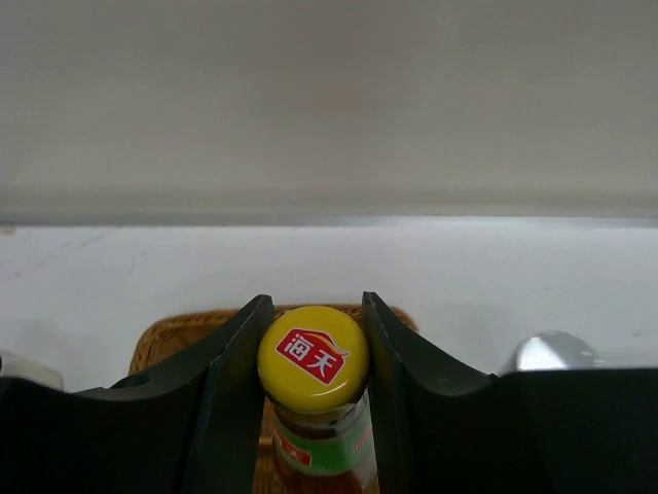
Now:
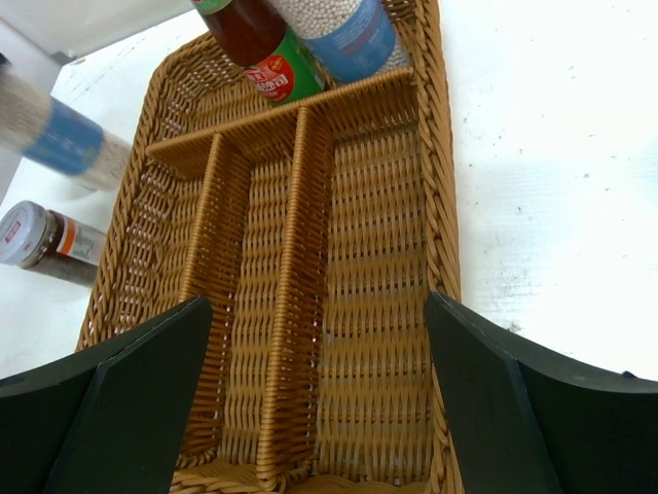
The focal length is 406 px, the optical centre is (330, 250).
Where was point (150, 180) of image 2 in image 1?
hidden
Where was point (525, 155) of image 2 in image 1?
out of view
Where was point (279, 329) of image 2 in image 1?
out of view
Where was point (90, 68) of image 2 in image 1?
[23, 247]
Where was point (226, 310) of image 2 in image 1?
out of view
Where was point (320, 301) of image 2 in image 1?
out of view
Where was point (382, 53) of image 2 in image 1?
hidden
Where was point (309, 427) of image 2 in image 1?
out of view
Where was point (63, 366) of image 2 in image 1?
on the gripper
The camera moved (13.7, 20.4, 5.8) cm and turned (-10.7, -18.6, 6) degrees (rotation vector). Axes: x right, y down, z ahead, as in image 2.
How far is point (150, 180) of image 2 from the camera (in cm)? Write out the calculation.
In image 1: hidden, so can't triangulate
Depth ~ 38.2 cm
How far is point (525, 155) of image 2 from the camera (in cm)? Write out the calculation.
In image 1: out of view, so can't triangulate
Depth ~ 27.4 cm
